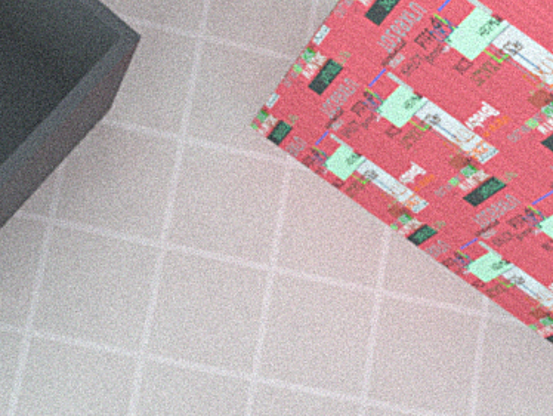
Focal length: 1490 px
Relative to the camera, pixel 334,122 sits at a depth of 51.2 centimeters.
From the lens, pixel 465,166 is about 48.5 centimeters away.
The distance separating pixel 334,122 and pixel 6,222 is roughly 12.1 centimeters.
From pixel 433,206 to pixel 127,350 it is 11.9 centimeters.
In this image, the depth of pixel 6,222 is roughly 52.6 centimeters.
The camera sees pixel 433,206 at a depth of 52.3 centimeters.
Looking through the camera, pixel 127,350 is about 52.5 centimeters away.
